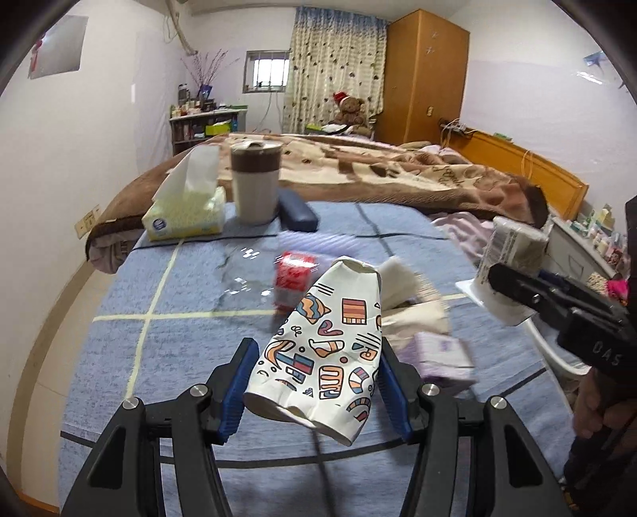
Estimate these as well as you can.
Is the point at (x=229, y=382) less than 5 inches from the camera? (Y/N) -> Y.
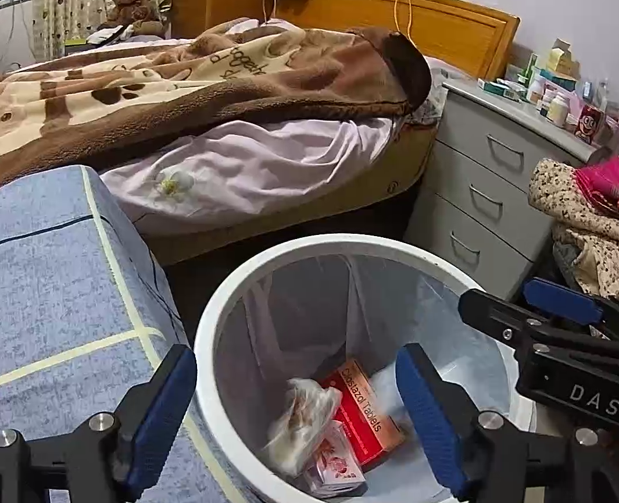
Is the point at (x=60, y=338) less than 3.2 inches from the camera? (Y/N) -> N.
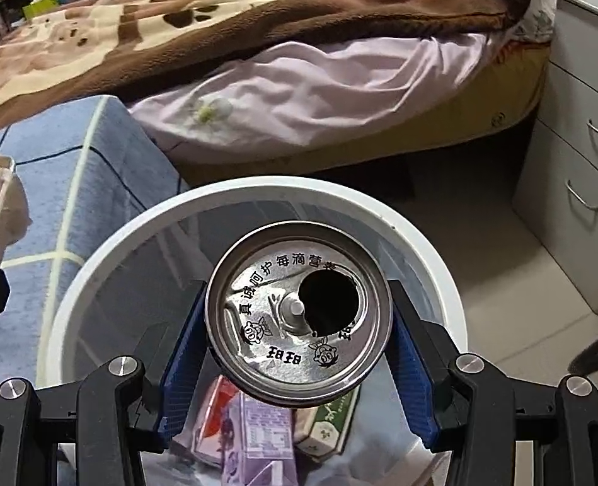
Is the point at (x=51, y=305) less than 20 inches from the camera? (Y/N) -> Y.
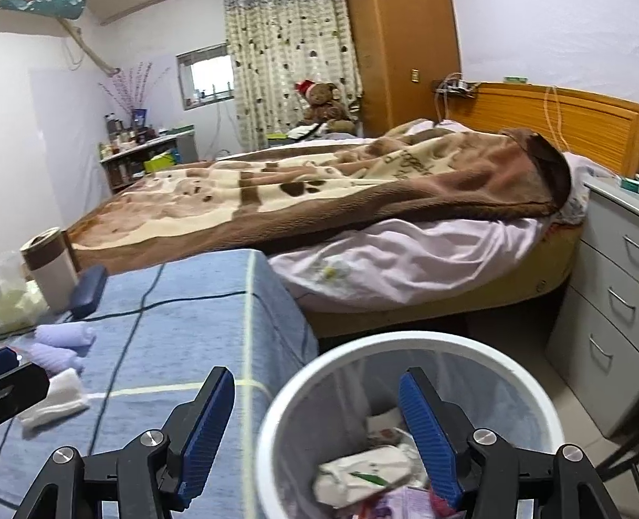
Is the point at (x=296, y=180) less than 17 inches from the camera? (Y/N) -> N.
